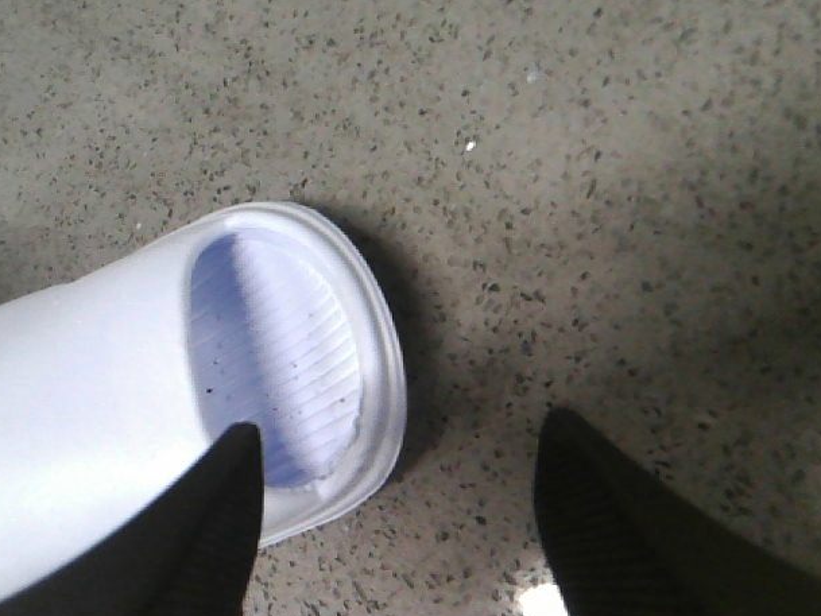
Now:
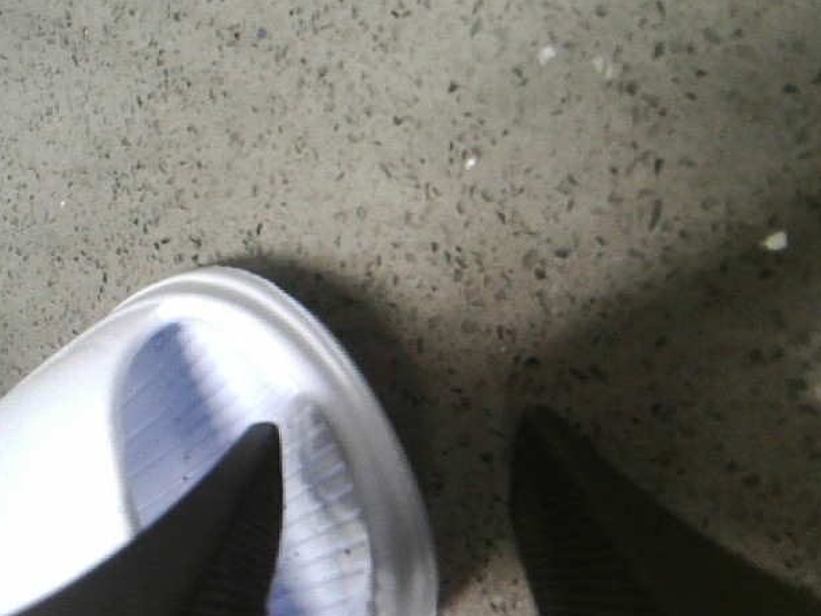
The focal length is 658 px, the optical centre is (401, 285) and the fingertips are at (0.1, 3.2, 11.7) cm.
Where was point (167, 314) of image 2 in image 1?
[235, 224]
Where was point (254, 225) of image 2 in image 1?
[300, 180]
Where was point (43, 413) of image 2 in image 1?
[126, 288]
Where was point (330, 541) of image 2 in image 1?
[330, 396]
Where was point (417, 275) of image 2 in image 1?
[419, 222]
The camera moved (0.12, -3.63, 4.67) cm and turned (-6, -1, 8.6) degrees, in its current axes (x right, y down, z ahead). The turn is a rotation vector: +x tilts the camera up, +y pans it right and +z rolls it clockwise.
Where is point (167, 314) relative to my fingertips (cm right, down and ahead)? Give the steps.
Match in image 1: (235, 224)
Lens distortion: small
Corrected for the turn = (235, 224) rotated by (6, 1, -8.6) degrees = (233, 179)
Disparity in y = 179 - 314 = -135 px
Pixels from centre = 179 - 285 = -106 px
Depth = (focal length * move down - pixels from centre * move ahead) / disparity = (658 * (-3.63) - (-106) * 4.67) / (-135) = (-2388.54 - (-495.02)) / (-135) = -1893.52 / (-135) = 14.0 cm
Right of the camera = (x - centre x) * depth / focal length = (167 - 401) * 14.0 / 658 = -5.0 cm
Down from the camera = (y - centre y) * depth / focal length = (314 - 285) * 14.0 / 658 = 0.6 cm
From the fingertips = (right, down, depth) - fingertips = (-5.0, 0.6, 14.0) - (0.1, 3.2, 11.7) = (-5.1, -2.6, 2.3) cm
Between the fingers? no
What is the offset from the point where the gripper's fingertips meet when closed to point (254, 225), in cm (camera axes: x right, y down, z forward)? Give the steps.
Match in image 1: (300, 180)
Lens distortion: small
Corrected for the turn = (300, 180) rotated by (6, 1, -8.6) degrees = (290, 124)
Disparity in y = 124 - 225 = -101 px
Pixels from centre = 124 - 285 = -161 px
Depth = (focal length * move down - pixels from centre * move ahead) / disparity = (658 * (-3.63) - (-161) * 4.67) / (-101) = (-2388.54 - (-751.87)) / (-101) = -1636.67 / (-101) = 16.2 cm
Right of the camera = (x - centre x) * depth / focal length = (254 - 401) * 16.2 / 658 = -3.6 cm
Down from the camera = (y - centre y) * depth / focal length = (225 - 285) * 16.2 / 658 = -1.5 cm
From the fingertips = (right, down, depth) - fingertips = (-3.6, -1.5, 16.2) - (0.1, 3.2, 11.7) = (-3.7, -4.7, 4.5) cm
Between the fingers? no
